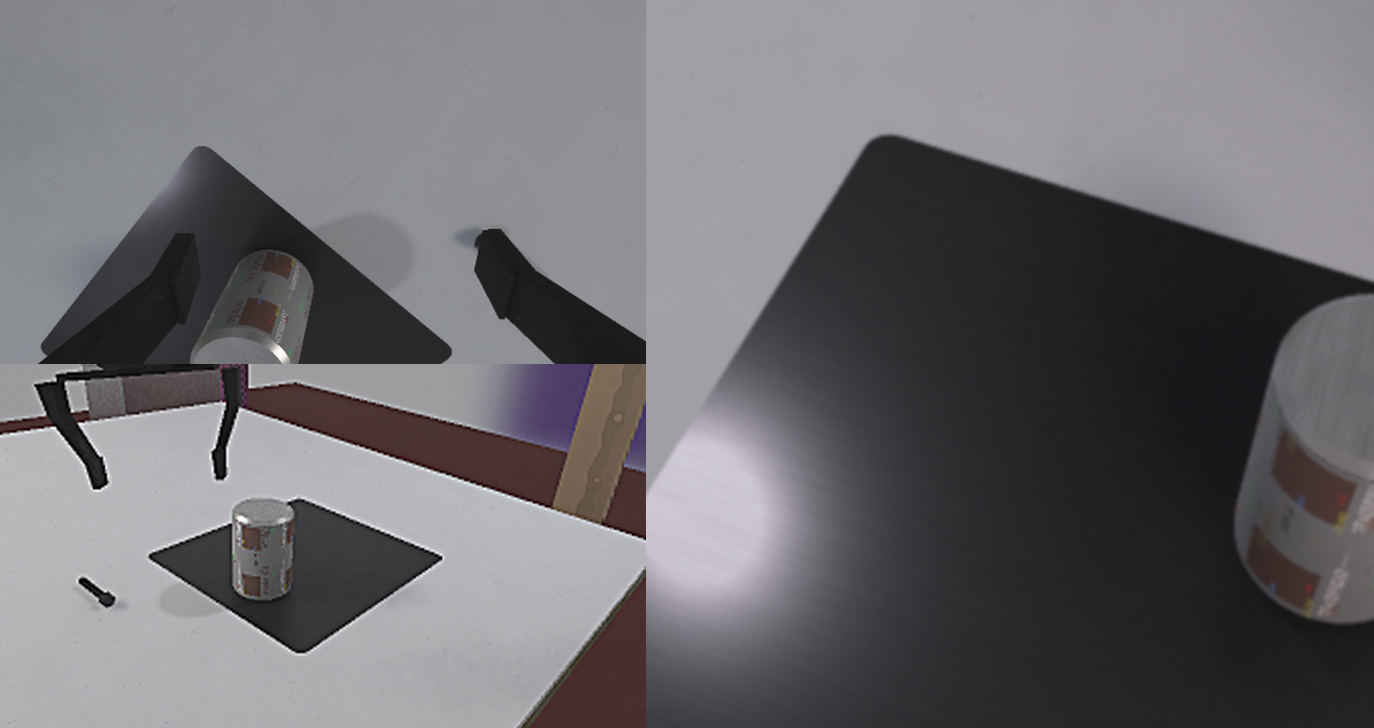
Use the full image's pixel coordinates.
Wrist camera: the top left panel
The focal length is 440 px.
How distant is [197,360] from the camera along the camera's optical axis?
29.9 centimetres

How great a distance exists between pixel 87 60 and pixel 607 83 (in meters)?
0.38

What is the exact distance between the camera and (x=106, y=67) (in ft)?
1.13

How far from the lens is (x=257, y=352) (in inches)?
11.44

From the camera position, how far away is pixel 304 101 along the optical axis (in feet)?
1.11

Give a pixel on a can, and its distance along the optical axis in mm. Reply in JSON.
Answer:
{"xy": [254, 332], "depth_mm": 289}

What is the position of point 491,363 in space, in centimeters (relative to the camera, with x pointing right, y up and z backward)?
(15.5, -16.8, -41.0)

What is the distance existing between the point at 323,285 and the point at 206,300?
0.12m

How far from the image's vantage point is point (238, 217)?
0.38 metres

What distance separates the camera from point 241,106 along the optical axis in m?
0.34

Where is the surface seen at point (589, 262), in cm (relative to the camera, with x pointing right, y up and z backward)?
(21.5, -6.5, -36.2)

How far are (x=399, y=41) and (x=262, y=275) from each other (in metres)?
0.20

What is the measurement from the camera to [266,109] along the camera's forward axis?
0.34m

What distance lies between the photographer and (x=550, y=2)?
29.6 cm

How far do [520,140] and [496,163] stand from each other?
2.3 centimetres
